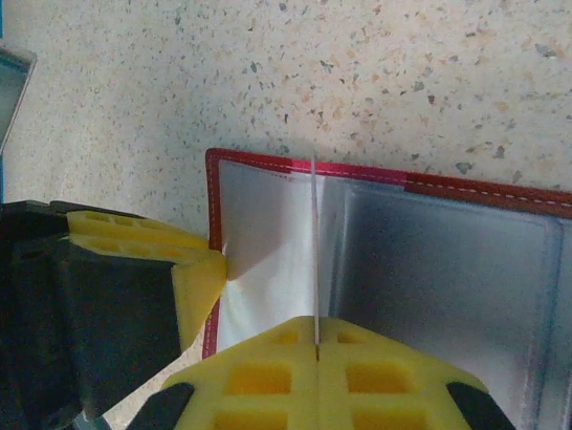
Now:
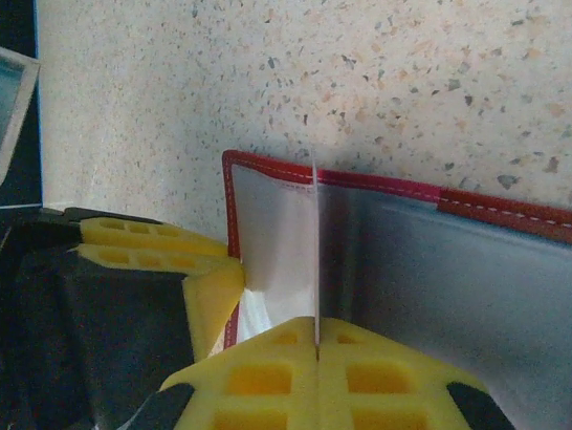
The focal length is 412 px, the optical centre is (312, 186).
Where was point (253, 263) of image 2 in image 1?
[235, 255]
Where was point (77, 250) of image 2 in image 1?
[68, 238]
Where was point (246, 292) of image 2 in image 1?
[228, 282]
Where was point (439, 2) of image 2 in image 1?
[406, 16]
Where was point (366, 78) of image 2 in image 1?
[342, 80]
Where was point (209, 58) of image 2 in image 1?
[191, 62]
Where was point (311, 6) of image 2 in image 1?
[292, 17]
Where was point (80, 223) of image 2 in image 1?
[66, 215]
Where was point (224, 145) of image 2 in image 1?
[206, 144]
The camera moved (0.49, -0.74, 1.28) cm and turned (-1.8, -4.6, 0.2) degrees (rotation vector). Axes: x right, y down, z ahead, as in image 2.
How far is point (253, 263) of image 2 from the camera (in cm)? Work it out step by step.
Same point in image 1: (235, 255)
Lens distortion: small
Without the rotation = (235, 255) rotated by (1.8, 4.6, -0.2) degrees = (269, 241)
Disparity in y = 241 - 263 = -22 px
Pixels from centre = 241 - 186 = 55 px
Depth = (focal length * move down - pixels from centre * move ahead) / disparity = (412 * (-0.74) - 55 * 1.28) / (-22) = (-304.88 - 70.4) / (-22) = -375.28 / (-22) = 17.1 cm
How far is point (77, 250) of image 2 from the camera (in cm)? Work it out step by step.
Same point in image 1: (68, 238)
Lens distortion: small
Without the rotation = (68, 238) rotated by (1.8, 4.6, -0.2) degrees = (112, 224)
Disparity in x = 112 - 77 = 35 px
Pixels from centre = 112 - 312 = -200 px
Depth = (focal length * move right - pixels from centre * move ahead) / disparity = (412 * 0.49 - (-200) * 1.28) / 35 = (201.88 - (-256)) / 35 = 457.88 / 35 = 13.1 cm
